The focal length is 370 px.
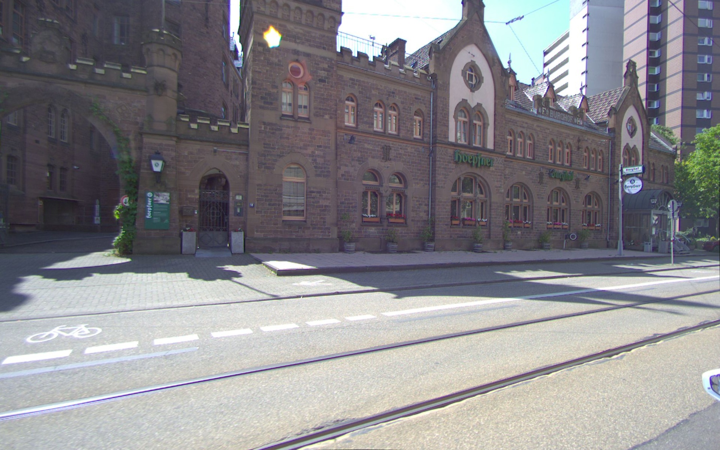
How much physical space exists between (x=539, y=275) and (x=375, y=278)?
234 inches

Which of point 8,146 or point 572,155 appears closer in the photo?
point 8,146

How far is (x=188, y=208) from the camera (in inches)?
531

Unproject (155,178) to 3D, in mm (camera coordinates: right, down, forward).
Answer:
(-7187, -1640, 12806)

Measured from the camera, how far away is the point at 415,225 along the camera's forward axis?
1832cm

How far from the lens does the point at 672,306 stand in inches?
284

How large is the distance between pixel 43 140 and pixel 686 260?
35.9 metres

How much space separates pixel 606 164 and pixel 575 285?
869 inches

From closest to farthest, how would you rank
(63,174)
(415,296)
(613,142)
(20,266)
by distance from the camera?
(415,296) → (20,266) → (63,174) → (613,142)

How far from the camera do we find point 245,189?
46.1 ft

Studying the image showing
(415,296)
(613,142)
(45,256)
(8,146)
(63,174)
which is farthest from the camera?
(613,142)

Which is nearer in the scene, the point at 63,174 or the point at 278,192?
the point at 278,192

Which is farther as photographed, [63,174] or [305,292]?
[63,174]

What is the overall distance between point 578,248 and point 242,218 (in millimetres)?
19383

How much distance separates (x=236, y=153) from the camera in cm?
1426

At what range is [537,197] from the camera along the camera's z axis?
76.7 ft

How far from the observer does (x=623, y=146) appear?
92.5 ft

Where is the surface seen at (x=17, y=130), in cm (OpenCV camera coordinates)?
(-1809, -492, 1936)

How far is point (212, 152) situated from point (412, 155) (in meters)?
9.22

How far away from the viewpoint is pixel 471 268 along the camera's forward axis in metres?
13.2

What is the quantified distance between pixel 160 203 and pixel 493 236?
53.5 ft

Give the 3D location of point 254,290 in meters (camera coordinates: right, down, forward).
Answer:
(-2.43, 1.35, 8.32)

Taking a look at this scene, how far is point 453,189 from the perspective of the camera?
1951 centimetres
